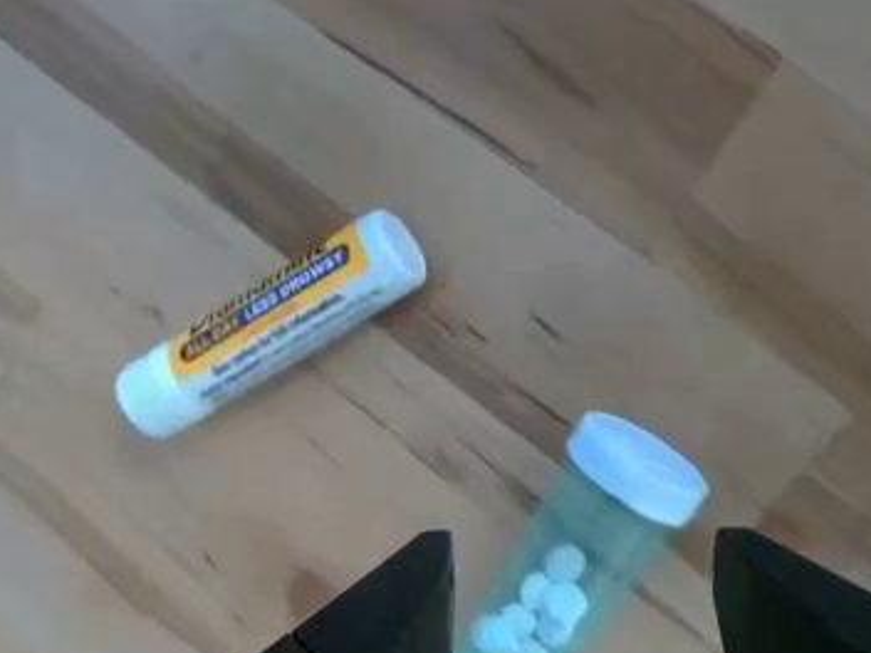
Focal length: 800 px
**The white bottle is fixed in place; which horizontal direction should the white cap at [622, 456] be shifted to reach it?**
Left.

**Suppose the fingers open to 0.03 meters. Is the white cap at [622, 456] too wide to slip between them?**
Nope.

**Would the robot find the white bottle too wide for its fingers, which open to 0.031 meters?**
Nope.

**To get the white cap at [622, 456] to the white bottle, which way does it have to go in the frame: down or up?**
Up.

